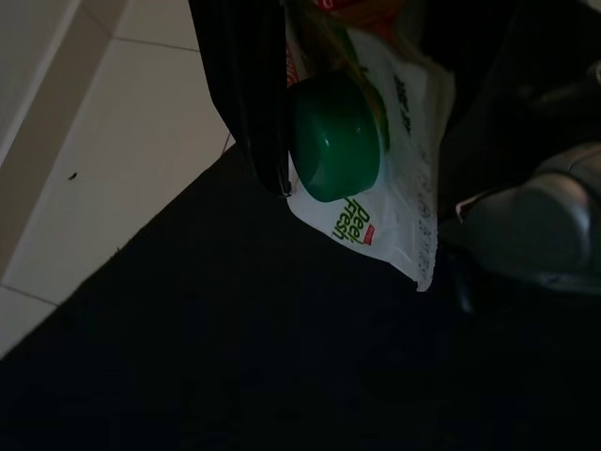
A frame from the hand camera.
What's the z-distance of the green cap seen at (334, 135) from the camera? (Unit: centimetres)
7.5 centimetres
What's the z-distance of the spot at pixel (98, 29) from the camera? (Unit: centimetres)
92.4 centimetres
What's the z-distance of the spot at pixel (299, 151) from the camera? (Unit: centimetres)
8.4 centimetres
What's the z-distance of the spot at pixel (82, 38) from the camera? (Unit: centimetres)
89.6 centimetres
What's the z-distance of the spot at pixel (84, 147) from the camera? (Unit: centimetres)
82.3 centimetres
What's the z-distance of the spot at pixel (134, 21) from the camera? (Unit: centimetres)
94.7 centimetres
